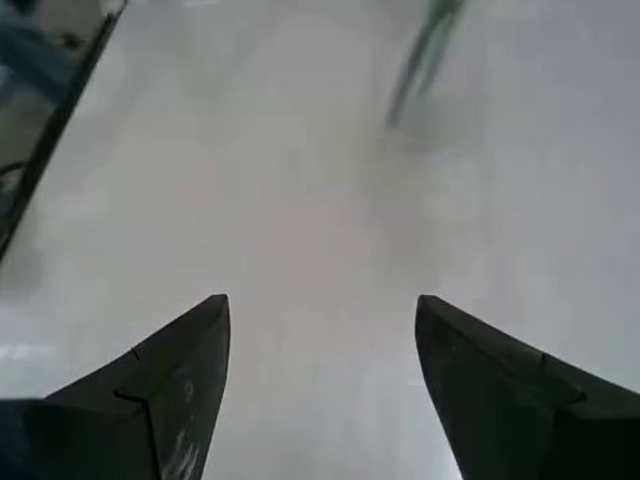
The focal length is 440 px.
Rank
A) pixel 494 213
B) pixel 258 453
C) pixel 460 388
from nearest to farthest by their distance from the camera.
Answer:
pixel 460 388, pixel 258 453, pixel 494 213

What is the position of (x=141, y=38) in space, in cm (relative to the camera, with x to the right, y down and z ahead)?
(-18.5, -20.9, 43.4)

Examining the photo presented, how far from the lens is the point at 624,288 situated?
0.940 ft

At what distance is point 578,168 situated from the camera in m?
0.331

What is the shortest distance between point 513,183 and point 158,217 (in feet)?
0.872

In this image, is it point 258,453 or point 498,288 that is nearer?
point 258,453

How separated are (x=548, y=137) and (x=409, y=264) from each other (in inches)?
6.12

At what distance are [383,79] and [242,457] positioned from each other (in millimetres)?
316

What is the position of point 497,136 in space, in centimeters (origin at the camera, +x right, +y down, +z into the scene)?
(13.7, -8.1, 34.9)

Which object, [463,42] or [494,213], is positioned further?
[463,42]

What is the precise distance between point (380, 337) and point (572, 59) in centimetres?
29.7

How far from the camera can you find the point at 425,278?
11.61 inches

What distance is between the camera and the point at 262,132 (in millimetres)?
363

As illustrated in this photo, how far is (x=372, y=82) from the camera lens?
1.258 feet

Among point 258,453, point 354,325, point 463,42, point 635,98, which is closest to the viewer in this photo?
point 258,453

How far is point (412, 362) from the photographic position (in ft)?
0.882

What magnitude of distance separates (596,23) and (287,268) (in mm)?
357

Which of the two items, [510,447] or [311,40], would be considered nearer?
[510,447]

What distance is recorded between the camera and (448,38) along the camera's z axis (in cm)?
40.6

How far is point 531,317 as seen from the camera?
0.280 meters

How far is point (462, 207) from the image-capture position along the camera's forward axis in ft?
1.048

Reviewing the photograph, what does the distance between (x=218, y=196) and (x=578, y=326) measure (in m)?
0.259

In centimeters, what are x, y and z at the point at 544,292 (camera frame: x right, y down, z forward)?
(14.2, 3.4, 28.7)
